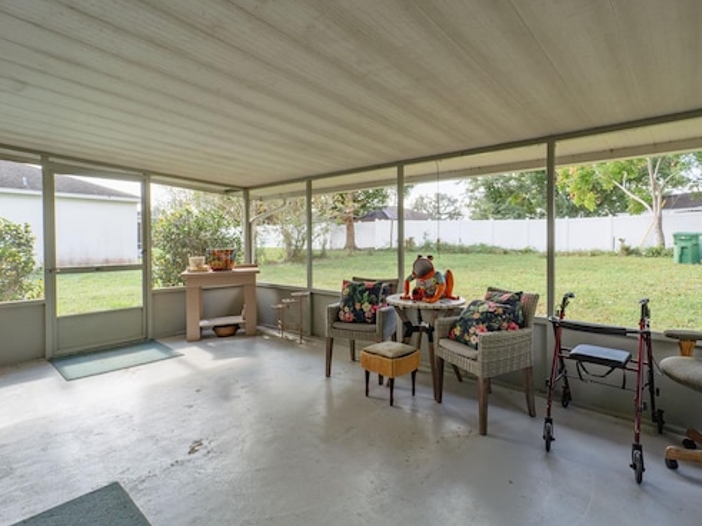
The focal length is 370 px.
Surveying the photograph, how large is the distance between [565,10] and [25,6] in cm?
222

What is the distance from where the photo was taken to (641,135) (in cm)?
280

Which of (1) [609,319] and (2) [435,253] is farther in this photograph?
(2) [435,253]

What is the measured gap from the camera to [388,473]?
2.03 m

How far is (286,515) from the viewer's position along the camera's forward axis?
176 cm

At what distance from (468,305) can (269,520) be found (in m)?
2.04

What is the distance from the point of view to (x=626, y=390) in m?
2.56

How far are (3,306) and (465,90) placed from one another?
4964 mm

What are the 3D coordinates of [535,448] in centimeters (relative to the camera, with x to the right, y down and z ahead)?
(117, 117, 220)

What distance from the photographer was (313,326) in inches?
207

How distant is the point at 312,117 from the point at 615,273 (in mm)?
3761

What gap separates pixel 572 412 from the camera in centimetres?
269

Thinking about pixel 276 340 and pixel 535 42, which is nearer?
pixel 535 42

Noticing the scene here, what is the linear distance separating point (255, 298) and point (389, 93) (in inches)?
156

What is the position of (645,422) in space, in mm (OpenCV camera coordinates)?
(2131, 1152, 2434)

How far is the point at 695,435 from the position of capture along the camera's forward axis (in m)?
2.03

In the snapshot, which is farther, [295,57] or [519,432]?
[519,432]

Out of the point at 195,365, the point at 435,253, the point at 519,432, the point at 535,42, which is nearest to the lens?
the point at 535,42

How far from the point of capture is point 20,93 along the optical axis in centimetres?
263

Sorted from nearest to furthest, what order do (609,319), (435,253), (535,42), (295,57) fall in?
1. (535,42)
2. (295,57)
3. (609,319)
4. (435,253)

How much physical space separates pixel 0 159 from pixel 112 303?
6.09 ft

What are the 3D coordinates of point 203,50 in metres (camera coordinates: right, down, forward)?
(-0.73, -1.07, 1.96)

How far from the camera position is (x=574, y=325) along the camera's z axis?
2.05 meters
